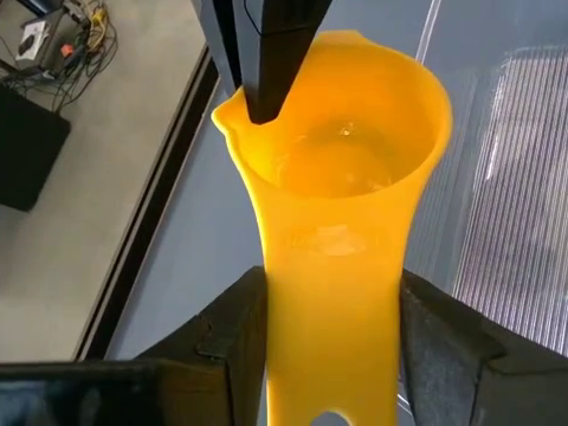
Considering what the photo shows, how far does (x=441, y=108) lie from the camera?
4.42 inches

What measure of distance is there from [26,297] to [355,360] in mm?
2345

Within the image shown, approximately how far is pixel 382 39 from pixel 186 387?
13.05 inches

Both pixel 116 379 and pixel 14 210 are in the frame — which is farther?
pixel 14 210

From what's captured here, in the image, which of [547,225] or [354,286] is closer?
[354,286]

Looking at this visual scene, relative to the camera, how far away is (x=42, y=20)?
2.499 m

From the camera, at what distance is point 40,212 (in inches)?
85.29

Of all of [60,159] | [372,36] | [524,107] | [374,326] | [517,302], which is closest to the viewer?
[374,326]

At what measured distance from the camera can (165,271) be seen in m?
0.357

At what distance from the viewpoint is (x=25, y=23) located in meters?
2.637

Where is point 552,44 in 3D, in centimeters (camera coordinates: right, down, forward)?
(17.5, -11.0, 24.5)

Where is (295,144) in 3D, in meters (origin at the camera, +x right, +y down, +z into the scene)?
(0.004, -0.025, 0.139)

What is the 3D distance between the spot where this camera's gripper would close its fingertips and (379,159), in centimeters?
5.0

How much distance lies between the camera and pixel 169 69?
198.4 cm

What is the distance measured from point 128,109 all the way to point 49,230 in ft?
2.539

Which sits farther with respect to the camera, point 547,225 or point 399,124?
point 547,225

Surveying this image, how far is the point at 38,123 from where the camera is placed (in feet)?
6.879

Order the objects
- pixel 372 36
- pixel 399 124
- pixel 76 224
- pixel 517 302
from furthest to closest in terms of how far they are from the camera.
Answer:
1. pixel 76 224
2. pixel 372 36
3. pixel 517 302
4. pixel 399 124

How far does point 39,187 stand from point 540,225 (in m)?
2.482

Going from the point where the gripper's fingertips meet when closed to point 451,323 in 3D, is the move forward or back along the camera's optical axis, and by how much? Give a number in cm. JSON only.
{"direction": "back", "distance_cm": 3.9}

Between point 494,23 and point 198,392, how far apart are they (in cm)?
31.8

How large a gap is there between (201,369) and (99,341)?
0.361 m

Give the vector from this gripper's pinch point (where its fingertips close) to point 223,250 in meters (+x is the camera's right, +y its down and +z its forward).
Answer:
(-0.065, 0.012, 0.220)

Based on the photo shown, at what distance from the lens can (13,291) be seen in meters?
2.061

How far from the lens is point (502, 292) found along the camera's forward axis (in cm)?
21.4

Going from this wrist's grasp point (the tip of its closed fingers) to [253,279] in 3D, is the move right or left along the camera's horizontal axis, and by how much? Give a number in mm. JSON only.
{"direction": "left", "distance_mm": 20}

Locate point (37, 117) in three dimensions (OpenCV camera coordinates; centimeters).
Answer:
(-133.1, -51.4, 208.6)
